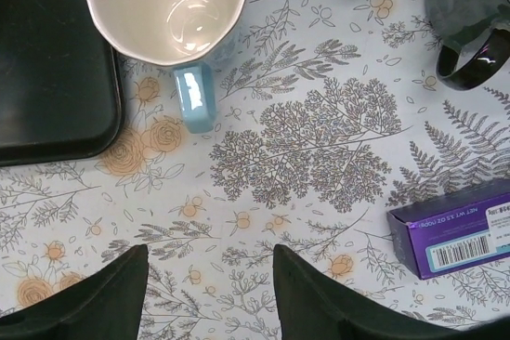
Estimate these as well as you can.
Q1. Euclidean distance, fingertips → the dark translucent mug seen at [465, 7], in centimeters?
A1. 22.0 centimeters

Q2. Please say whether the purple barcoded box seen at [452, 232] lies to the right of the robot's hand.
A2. Yes

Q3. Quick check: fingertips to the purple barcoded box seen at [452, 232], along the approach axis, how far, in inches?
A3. 2.7 inches

